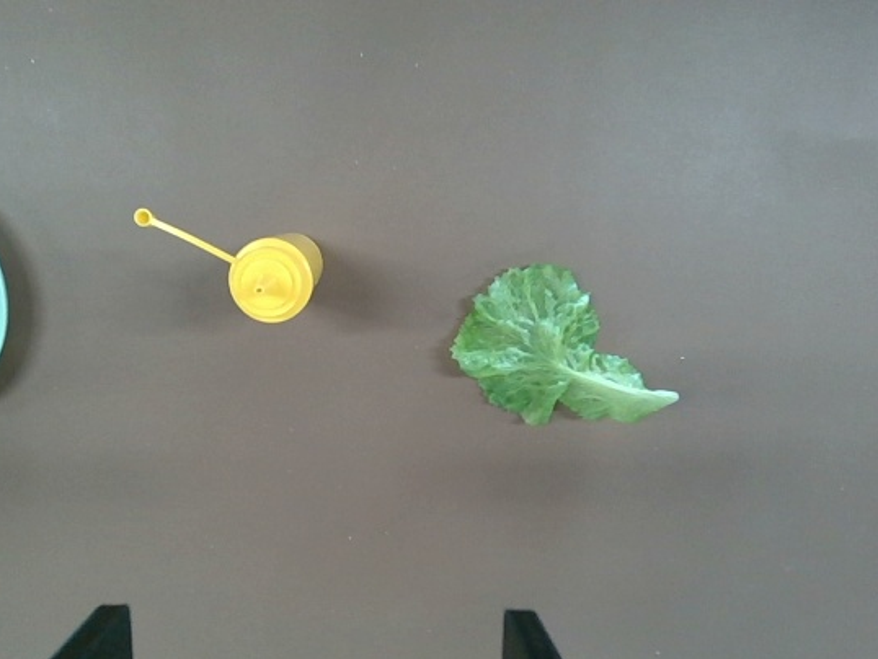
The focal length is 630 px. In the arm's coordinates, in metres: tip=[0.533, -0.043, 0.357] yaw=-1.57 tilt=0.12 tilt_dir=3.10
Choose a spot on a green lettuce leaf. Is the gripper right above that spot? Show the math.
Green lettuce leaf: at (526, 341)
Going straight down, the gripper lands at: (348, 366)
Gap right in the image ≈ 0.139 m
Gap up in the image ≈ 0.021 m
Image right, in the arm's axes = (cos(yaw), sin(yaw)) = (cos(-1.57), sin(-1.57)) = (0.001, -1.000)
Image up, in the arm's axes = (-sin(yaw), cos(yaw)) = (1.000, 0.001)
Move = gap right * image right + gap up * image up = 0.139 * (0.001, -1.000) + 0.021 * (1.000, 0.001) = (0.021, -0.139) m
Goal = tip + move = (0.533, -0.043) + (0.021, -0.139) = (0.554, -0.182) m
Length of the move = sqrt(0.021^2 + (-0.139)^2) = 0.141 m
Lined up (within 0.02 m)? 0.141 >= 0.02, so no
